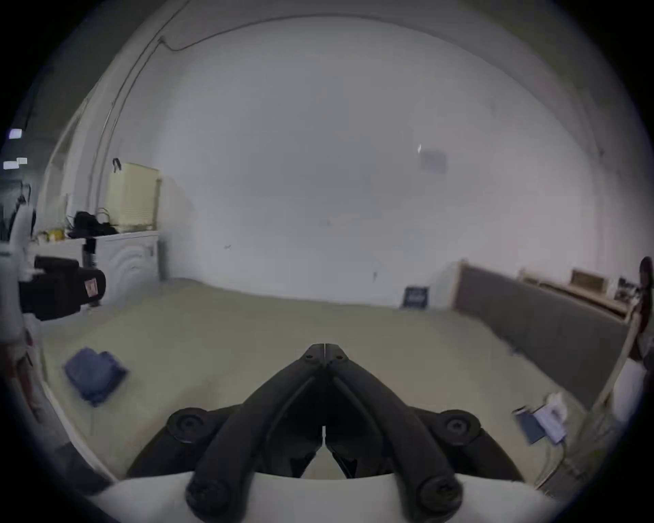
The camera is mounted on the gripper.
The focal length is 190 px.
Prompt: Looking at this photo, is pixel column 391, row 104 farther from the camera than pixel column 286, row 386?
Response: Yes

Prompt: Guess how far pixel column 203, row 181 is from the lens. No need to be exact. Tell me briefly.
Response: About 112 cm from the camera.

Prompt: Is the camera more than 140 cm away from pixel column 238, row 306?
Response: No

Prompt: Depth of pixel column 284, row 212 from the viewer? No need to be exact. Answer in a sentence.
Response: I'd say 114 cm.

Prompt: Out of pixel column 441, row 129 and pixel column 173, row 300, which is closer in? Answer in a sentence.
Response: Pixel column 173, row 300 is nearer the lens.

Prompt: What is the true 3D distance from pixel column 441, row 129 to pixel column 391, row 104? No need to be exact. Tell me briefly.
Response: ~40 cm

